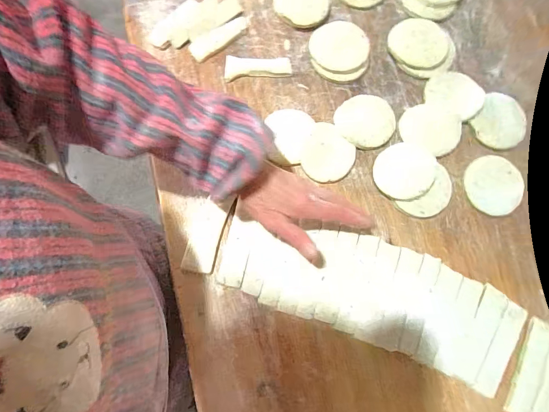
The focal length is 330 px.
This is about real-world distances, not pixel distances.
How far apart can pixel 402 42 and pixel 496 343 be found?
398 millimetres

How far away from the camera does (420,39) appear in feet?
1.491

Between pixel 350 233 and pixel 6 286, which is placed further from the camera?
pixel 350 233

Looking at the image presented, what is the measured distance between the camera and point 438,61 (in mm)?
459

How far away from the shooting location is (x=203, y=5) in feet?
1.581

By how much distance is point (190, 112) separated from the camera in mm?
303

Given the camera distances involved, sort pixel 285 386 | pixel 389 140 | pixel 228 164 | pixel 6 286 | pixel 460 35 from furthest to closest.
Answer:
pixel 460 35 → pixel 389 140 → pixel 285 386 → pixel 228 164 → pixel 6 286

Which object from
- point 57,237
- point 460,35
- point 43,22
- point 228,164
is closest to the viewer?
point 57,237

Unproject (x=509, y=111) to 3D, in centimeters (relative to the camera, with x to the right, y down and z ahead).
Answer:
(30.9, -12.4, 43.8)

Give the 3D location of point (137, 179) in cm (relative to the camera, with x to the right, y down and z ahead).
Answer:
(-25.0, -4.8, 60.7)

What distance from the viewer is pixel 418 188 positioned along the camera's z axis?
0.416m

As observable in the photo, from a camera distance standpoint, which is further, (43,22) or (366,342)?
(366,342)

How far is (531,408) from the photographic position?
0.375 metres

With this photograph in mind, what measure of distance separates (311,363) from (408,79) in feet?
1.298

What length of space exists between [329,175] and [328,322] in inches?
7.11

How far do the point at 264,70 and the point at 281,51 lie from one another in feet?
0.137

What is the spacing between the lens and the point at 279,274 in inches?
15.67

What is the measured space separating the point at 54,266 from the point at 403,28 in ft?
1.628

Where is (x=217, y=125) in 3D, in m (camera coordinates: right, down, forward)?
(-0.052, -0.073, 0.304)

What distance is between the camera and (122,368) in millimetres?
245

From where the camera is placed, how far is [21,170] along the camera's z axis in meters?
0.172

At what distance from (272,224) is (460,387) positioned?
29.2cm

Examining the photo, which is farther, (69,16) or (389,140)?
(389,140)
